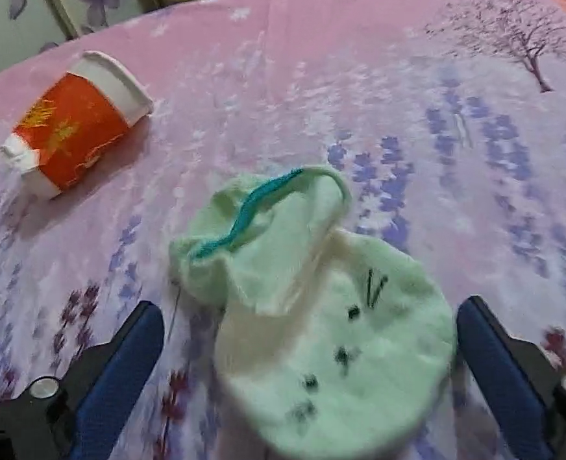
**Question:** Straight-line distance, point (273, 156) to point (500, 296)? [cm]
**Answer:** 11.4 cm.

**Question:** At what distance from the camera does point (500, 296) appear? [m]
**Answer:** 0.119 m.

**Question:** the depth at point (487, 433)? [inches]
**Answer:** 3.8 in.

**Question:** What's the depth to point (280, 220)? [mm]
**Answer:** 137 mm.

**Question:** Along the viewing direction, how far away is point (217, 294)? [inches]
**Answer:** 5.2 in.

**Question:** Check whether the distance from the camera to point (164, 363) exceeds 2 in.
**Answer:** Yes.

